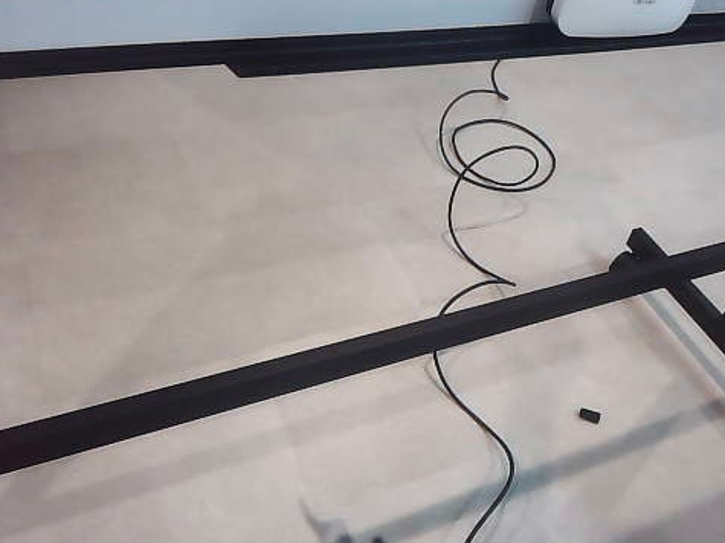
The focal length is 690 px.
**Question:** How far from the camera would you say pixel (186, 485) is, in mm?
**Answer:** 963 millimeters.

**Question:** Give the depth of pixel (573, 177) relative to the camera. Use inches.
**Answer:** 61.4 inches.

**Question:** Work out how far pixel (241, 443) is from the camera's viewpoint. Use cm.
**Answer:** 101.5 centimeters.

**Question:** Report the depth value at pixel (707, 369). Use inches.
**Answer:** 46.5 inches.

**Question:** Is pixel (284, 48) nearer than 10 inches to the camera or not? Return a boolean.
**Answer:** False

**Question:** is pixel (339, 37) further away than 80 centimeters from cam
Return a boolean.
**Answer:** False

